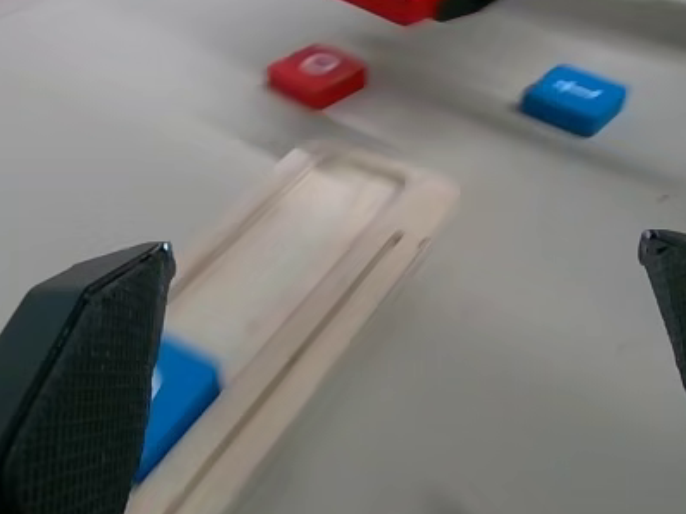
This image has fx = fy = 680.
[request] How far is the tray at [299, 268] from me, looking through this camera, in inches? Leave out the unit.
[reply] 7.9
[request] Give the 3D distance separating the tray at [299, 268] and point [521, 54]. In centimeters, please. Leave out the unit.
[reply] 16.4
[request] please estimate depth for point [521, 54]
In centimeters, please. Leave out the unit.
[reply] 29.8
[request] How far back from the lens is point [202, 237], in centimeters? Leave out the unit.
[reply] 20.7
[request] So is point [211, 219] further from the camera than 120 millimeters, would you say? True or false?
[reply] true
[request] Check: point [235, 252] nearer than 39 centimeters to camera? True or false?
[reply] true
